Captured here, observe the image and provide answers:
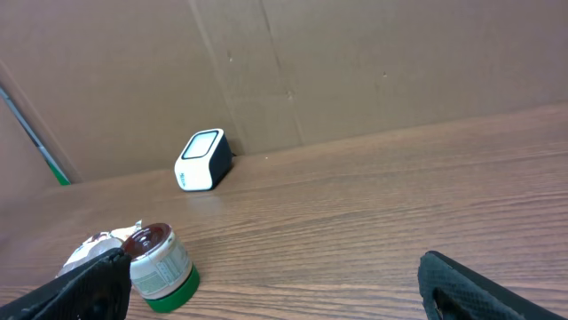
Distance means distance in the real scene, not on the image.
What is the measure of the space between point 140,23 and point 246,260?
554 mm

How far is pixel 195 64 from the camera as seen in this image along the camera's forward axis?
2.070 feet

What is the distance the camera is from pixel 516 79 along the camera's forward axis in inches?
19.44

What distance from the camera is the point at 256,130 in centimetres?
67.2

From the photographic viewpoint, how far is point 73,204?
746mm

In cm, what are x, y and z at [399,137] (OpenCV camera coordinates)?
(22.7, -4.1, 55.2)

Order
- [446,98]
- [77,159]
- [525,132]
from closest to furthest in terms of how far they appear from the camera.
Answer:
1. [525,132]
2. [446,98]
3. [77,159]

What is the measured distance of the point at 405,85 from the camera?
54.4 centimetres

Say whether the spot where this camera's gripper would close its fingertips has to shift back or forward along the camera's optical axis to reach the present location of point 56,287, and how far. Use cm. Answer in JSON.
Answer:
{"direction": "back", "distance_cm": 2.8}

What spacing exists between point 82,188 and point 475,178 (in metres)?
0.958

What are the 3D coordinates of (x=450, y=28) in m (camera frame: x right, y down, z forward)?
(0.285, -0.221, 0.481)

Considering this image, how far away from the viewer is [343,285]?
11.71 inches

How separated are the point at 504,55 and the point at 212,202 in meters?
0.570

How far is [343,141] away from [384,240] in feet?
1.000

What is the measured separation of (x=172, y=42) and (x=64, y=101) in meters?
0.423

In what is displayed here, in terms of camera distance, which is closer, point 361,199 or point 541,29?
point 361,199

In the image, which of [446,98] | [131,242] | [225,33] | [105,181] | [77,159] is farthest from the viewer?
[77,159]

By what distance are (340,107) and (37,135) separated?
0.948m

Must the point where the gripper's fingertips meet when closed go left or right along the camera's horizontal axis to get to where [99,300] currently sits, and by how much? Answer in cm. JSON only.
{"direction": "left", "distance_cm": 5.1}

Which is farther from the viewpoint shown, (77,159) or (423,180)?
(77,159)

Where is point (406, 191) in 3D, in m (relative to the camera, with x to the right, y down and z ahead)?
(0.176, 0.046, 0.403)

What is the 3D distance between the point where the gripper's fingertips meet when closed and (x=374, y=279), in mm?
237

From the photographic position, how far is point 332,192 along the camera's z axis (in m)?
0.455

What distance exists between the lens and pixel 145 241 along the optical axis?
0.324m

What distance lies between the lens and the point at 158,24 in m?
0.608

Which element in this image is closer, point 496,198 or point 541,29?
point 496,198

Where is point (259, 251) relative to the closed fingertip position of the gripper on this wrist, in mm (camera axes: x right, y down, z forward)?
(-29, 87, 287)
